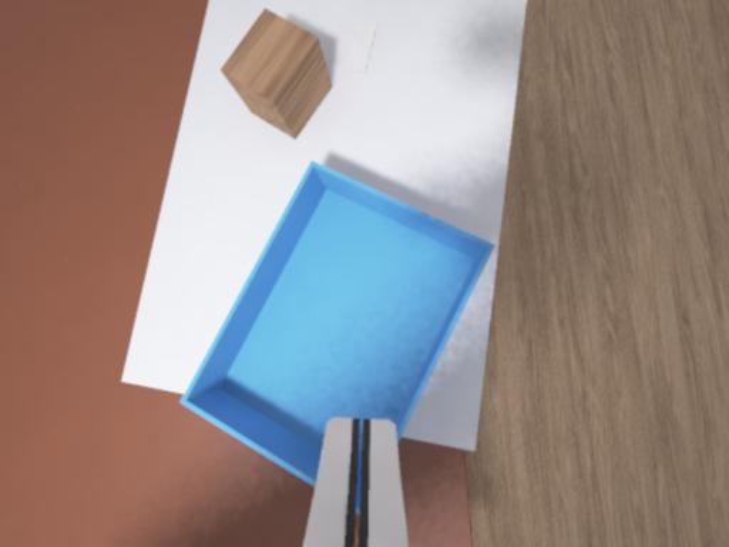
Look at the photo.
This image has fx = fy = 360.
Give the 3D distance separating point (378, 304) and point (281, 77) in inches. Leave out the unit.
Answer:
9.8
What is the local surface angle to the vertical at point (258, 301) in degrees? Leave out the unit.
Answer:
1
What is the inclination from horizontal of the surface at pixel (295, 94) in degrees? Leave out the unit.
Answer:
90
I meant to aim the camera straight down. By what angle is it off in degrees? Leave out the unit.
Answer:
10
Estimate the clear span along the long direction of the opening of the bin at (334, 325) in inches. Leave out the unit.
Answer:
9.9
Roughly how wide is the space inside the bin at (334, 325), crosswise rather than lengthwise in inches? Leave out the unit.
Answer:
7.2
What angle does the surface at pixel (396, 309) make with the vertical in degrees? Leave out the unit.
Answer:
90
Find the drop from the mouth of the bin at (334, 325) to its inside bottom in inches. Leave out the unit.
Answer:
2.4
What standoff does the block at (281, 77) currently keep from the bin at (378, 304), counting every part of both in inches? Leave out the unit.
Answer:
2.7
